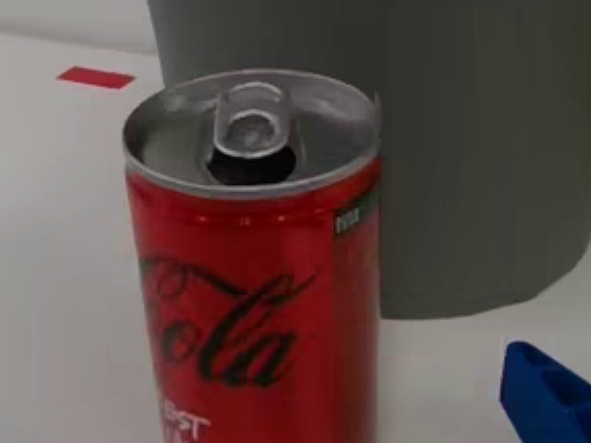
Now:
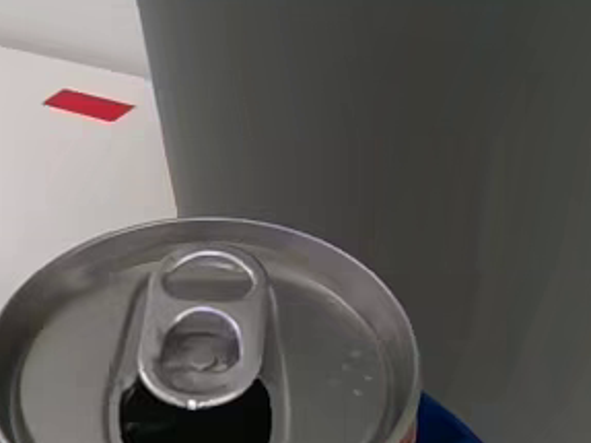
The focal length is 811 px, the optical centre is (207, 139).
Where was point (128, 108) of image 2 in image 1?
[130, 78]
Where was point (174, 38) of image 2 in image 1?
out of view
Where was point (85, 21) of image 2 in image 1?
[88, 8]
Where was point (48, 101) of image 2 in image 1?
[61, 76]
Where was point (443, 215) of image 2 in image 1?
[369, 93]
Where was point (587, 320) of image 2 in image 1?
[482, 174]
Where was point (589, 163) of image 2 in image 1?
[467, 47]
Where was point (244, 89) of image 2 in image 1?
[223, 12]
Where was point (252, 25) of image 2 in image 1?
out of view
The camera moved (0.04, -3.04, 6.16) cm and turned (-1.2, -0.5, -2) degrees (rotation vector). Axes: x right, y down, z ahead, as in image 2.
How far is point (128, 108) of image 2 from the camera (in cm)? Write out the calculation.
Match in image 1: (130, 78)
Lens distortion: small
Corrected for the turn = (130, 78) rotated by (1.2, 0.5, 2) degrees = (139, 58)
Shift in y = 58 - 108 = -50 px
Pixels from centre = 58 - 139 = -81 px
Depth = (focal length * move down - pixels from centre * move ahead) / shift = (811 * (-3.04) - (-81) * 6.16) / (-50) = (-2465.44 - (-498.96)) / (-50) = -1966.48 / (-50) = 39.3 cm
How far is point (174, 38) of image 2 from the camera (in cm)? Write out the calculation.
Match in image 1: out of view, so can't triangulate
Depth: about 18.3 cm
